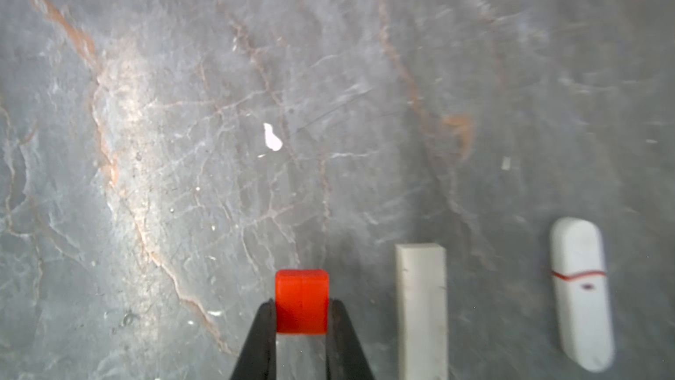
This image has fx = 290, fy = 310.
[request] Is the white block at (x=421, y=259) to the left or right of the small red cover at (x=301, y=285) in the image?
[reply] Right
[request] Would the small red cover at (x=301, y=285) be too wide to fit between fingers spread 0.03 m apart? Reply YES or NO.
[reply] NO
